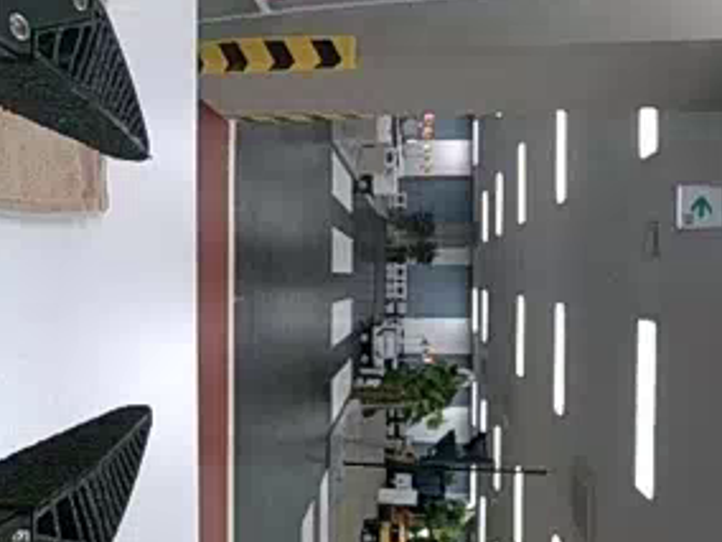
[request] Roughly how much farther back than point (377, 82) is point (692, 502)?
[reply] 2.7 feet more distance.
[request] Does point (296, 410) or point (227, 64) sit farther from the camera?
[reply] I'd go with point (296, 410).
[request] What's farther from the viewpoint: point (232, 502) or point (352, 103)?
[reply] I think point (232, 502).
